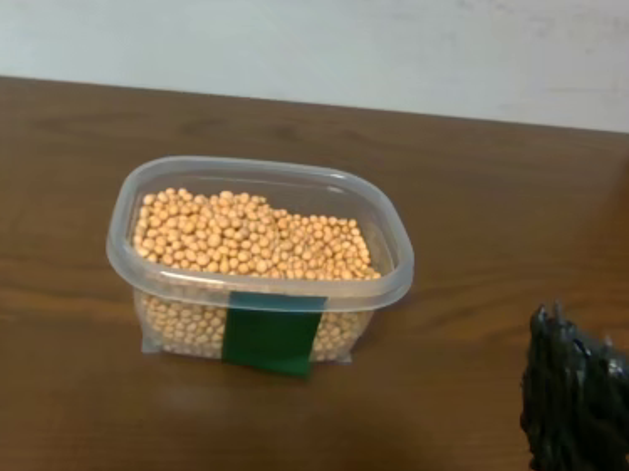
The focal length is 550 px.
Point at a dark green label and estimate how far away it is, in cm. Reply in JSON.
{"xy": [270, 336], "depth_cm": 27.4}
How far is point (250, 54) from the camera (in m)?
0.598
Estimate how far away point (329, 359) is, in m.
0.300
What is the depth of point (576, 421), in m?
0.081
